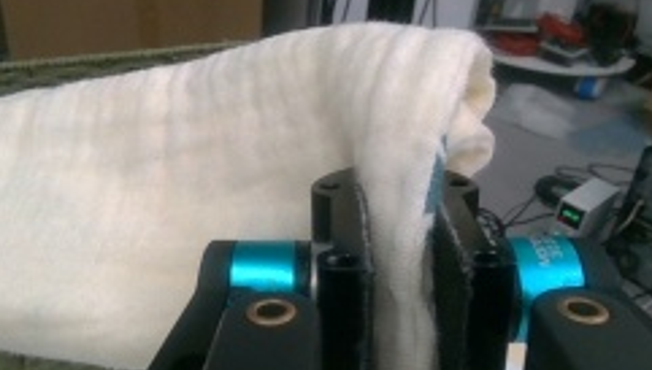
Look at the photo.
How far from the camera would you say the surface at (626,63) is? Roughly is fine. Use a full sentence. The distance from the camera to the surface at (626,63) is 275 centimeters.
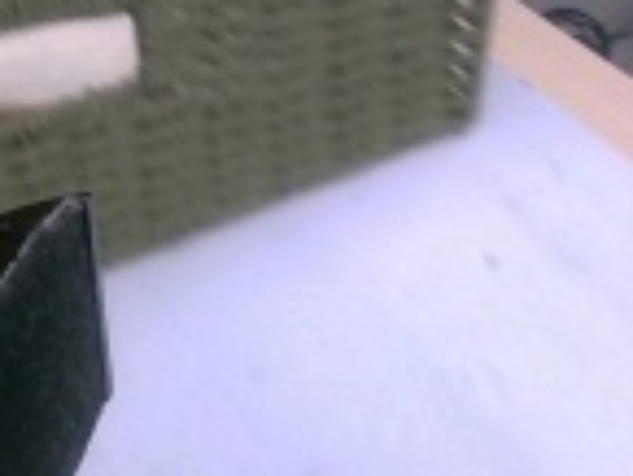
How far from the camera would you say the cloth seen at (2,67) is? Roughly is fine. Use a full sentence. The distance from the camera to the cloth seen at (2,67) is 39 centimeters.
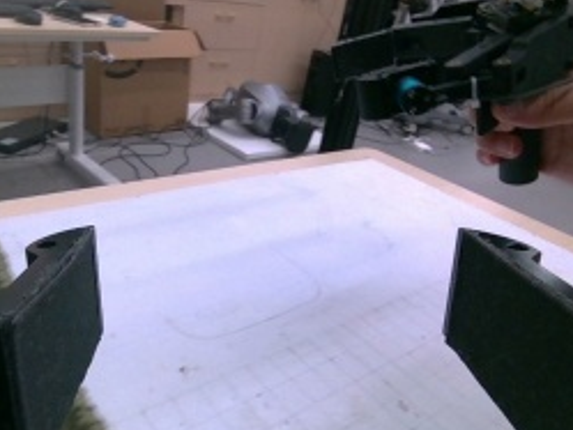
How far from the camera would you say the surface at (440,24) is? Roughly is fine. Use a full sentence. The distance from the camera to the surface at (440,24) is 32 centimeters.
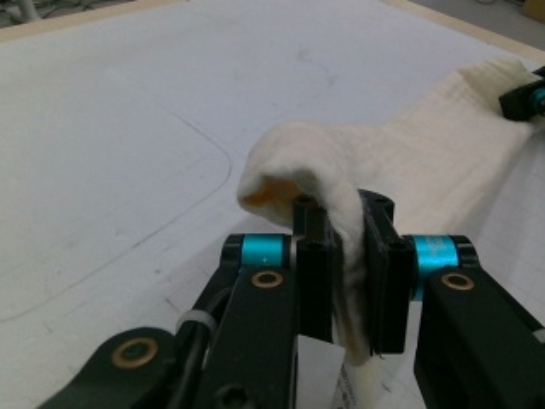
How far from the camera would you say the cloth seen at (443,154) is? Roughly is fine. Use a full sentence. The distance from the camera to the cloth seen at (443,154) is 22 centimeters.
